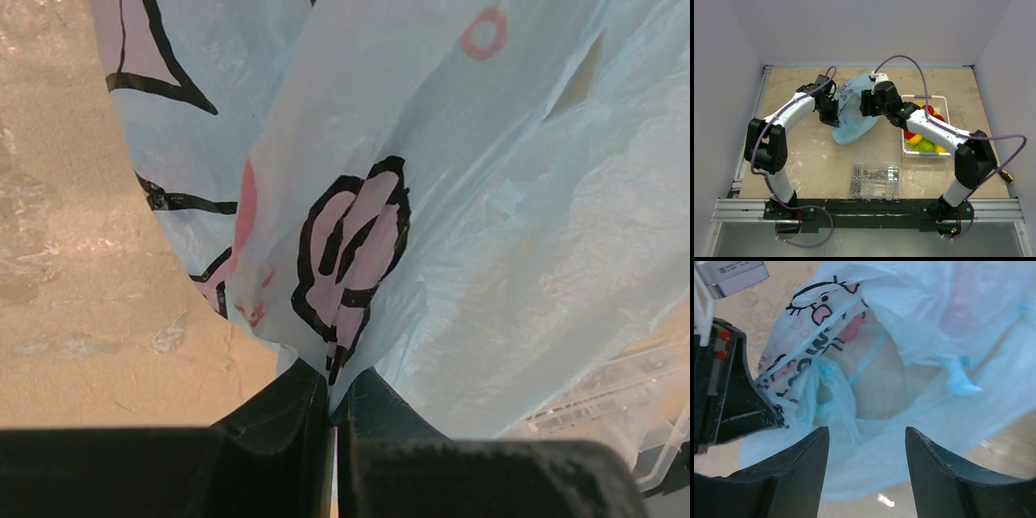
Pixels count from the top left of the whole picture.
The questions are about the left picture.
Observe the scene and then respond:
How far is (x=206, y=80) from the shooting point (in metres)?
0.162

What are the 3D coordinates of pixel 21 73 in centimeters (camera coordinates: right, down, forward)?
(-10.7, -6.1, 15.6)

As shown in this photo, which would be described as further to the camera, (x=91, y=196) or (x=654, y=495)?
(x=654, y=495)

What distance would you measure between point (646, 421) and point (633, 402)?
0.033m

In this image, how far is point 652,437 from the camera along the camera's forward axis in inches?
14.96

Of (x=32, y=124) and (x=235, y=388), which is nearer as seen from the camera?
(x=32, y=124)

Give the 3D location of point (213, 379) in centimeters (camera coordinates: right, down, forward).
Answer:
(-6.8, 6.3, 24.3)

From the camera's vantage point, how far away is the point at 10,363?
20.9 centimetres

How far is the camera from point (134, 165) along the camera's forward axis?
0.179 m

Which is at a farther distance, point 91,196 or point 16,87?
point 91,196

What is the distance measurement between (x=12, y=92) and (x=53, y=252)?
6.1 centimetres

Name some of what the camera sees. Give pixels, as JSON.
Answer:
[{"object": "printed bag", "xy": [505, 216]}, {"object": "clear box", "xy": [644, 402]}]

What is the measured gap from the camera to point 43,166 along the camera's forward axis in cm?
17.2

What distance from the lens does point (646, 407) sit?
1.183 feet

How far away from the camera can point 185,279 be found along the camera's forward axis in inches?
8.26

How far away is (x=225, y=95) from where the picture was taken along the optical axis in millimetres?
163

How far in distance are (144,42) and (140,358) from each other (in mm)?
141

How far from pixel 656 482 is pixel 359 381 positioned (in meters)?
0.468
